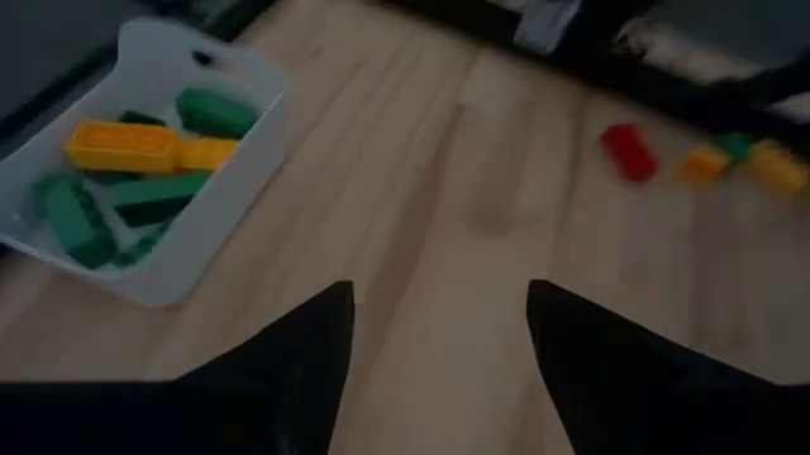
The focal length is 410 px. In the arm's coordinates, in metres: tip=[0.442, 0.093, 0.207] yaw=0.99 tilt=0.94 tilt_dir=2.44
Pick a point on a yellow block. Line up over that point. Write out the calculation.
Yellow block: pixel (110, 145)
Going straight down, the gripper lands at: (373, 421)
Gap right in the picture ≈ -0.203 m
Gap up in the picture ≈ 0.166 m
Picture right, in the arm's axes = (cos(yaw), sin(yaw)) = (cos(0.99), sin(0.99)) = (0.549, 0.836)
Picture up, in the arm's axes = (-sin(yaw), cos(yaw)) = (-0.836, 0.549)
Move = gap right × picture right + gap up × picture up = -0.203 × (0.549, 0.836) + 0.166 × (-0.836, 0.549) = (-0.250, -0.079) m
Goal = tip + move = (0.442, 0.093) + (-0.250, -0.079) = (0.192, 0.014) m
Length of the move = √((-0.250)² + (-0.079)²) = 0.262 m
Lined up before moving (within 0.02 m)? 0.262 ≥ 0.02, so no
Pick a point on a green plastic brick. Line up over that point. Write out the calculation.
Green plastic brick: pixel (149, 200)
Going straight down, the gripper lands at: (373, 421)
Gap right in the picture ≈ -0.169 m
Gap up in the picture ≈ 0.131 m
Picture right, in the arm's axes = (cos(yaw), sin(yaw)) = (cos(0.99), sin(0.99)) = (0.549, 0.836)
Picture up, in the arm's axes = (-sin(yaw), cos(yaw)) = (-0.836, 0.549)
Move = gap right × picture right + gap up × picture up = -0.169 × (0.549, 0.836) + 0.131 × (-0.836, 0.549) = (-0.202, -0.069) m
Goal = tip + move = (0.442, 0.093) + (-0.202, -0.069) = (0.240, 0.024) m
Length of the move = √((-0.202)² + (-0.069)²) = 0.213 m
Lined up before moving (within 0.02 m)? 0.213 ≥ 0.02, so no
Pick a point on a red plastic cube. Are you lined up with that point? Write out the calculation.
Red plastic cube: pixel (630, 156)
Going straight down, the gripper lands at: (373, 421)
Gap right in the picture ≈ 0.258 m
Gap up in the picture ≈ 0.263 m
Picture right, in the arm's axes = (cos(yaw), sin(yaw)) = (cos(0.99), sin(0.99)) = (0.549, 0.836)
Picture up, in the arm's axes = (-sin(yaw), cos(yaw)) = (-0.836, 0.549)
Move = gap right × picture right + gap up × picture up = 0.258 × (0.549, 0.836) + 0.263 × (-0.836, 0.549) = (-0.078, 0.360) m
Goal = tip + move = (0.442, 0.093) + (-0.078, 0.360) = (0.364, 0.453) m
Length of the move = √((-0.078)² + 0.360²) = 0.368 m
Lined up (within 0.02 m)? 0.368 ≥ 0.02, so no
